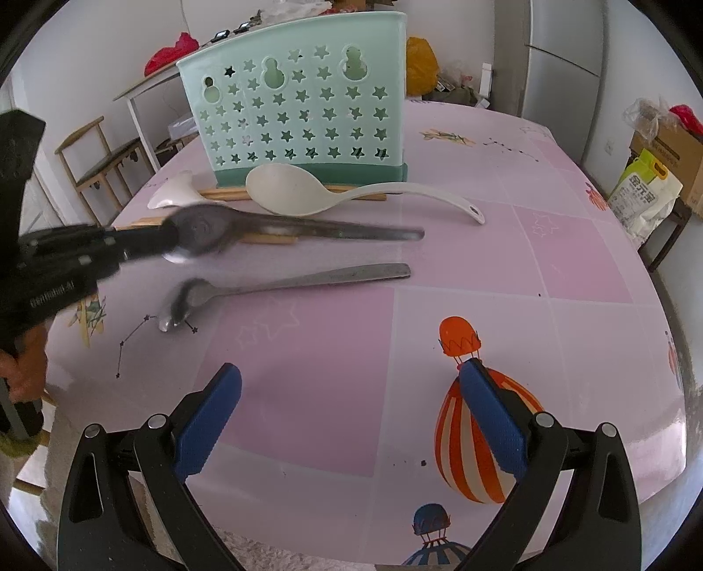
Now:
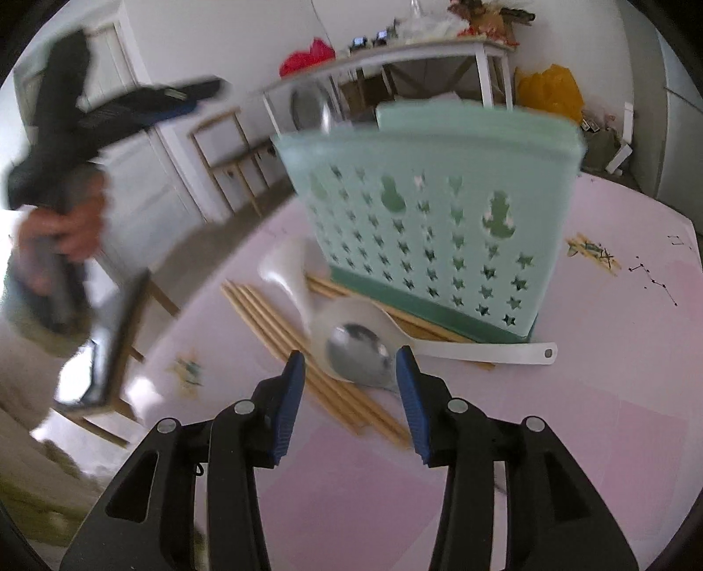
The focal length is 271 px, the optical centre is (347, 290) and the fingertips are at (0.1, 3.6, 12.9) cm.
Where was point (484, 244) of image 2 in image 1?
[347, 89]
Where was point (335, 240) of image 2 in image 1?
[221, 140]
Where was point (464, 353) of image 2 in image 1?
[357, 192]
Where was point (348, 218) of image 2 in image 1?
[236, 110]
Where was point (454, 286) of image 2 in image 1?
[329, 137]
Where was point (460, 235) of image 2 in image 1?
[327, 88]
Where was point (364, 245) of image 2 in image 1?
[248, 131]
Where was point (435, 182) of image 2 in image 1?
[306, 53]
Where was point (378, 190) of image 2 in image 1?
[262, 73]
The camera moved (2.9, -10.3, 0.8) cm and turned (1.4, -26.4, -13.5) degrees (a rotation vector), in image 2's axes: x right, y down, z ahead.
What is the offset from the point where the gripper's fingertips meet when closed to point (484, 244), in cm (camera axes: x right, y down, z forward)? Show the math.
Same point in image 1: (347, 89)
Lens distortion: too large to triangulate
Depth by eye ≈ 12.3 cm
Right of the camera ≈ 6.9 cm
Down from the camera ≈ -2.3 cm
Offset = (right, down, depth) − fingertips = (6.9, -2.3, 12.3) − (0.1, 3.6, 12.9) = (6.8, -5.9, -0.6) cm
If I closed now, would that point be between the fingertips? no
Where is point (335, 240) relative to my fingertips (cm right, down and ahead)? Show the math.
Same point in image 1: (221, 140)
Lens distortion: too large to triangulate
Depth by eye ≈ 21.7 cm
Right of the camera = (x − centre x) × depth / focal length = (335 − 347) × 21.7 / 271 = -1.0 cm
Down from the camera = (y − centre y) × depth / focal length = (240 − 290) × 21.7 / 271 = -4.0 cm
Offset = (right, down, depth) − fingertips = (-1.0, -4.0, 21.7) − (0.1, 3.6, 12.9) = (-1.1, -7.6, 8.8) cm
If I closed now, would that point be between the fingertips? no
